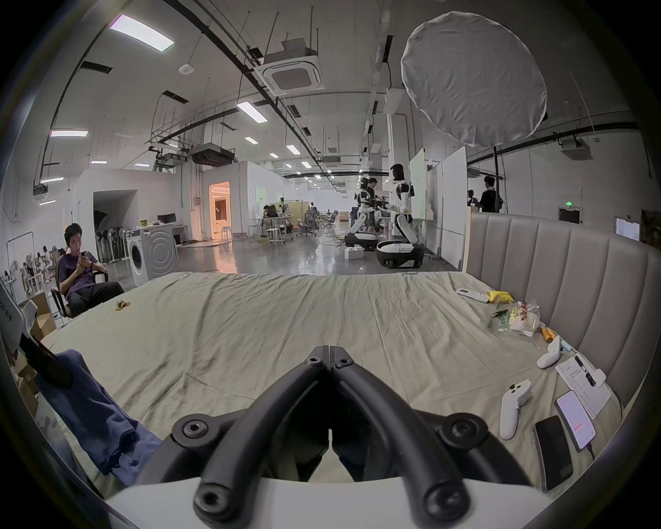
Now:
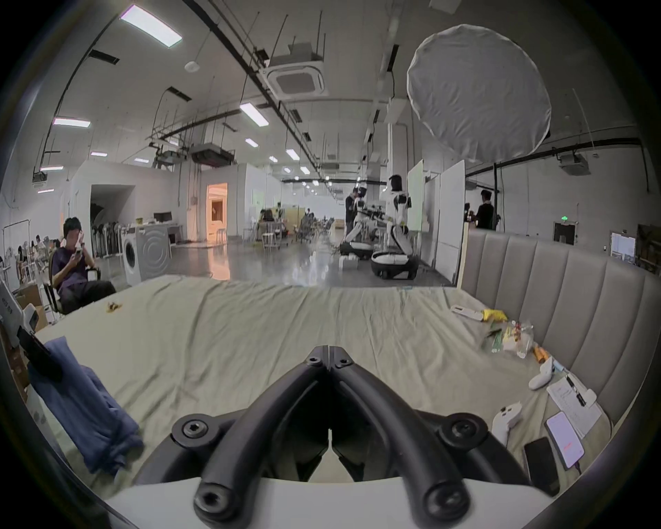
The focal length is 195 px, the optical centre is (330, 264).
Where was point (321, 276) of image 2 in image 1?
[327, 268]
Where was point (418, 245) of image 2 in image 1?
[423, 234]
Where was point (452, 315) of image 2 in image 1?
[457, 297]
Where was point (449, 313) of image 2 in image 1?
[455, 296]
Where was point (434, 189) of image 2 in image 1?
[437, 177]
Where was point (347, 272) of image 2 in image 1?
[353, 262]
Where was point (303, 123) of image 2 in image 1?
[302, 118]
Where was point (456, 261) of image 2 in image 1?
[461, 248]
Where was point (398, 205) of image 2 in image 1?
[401, 193]
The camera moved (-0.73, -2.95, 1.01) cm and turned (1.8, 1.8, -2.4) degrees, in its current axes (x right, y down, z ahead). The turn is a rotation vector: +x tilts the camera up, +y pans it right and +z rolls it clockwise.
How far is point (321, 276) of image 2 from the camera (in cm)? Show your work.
Same point in image 1: (327, 268)
Lens distortion: small
Corrected for the turn = (327, 268) rotated by (-1.8, -1.8, 2.4) degrees = (321, 274)
Disparity in y = 274 - 276 = -2 px, too small to triangulate
Depth by eye ≈ 304.1 cm
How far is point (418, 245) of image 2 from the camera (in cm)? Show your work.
Same point in image 1: (423, 234)
Lens distortion: too large to triangulate
Depth by eye ≈ 409.7 cm
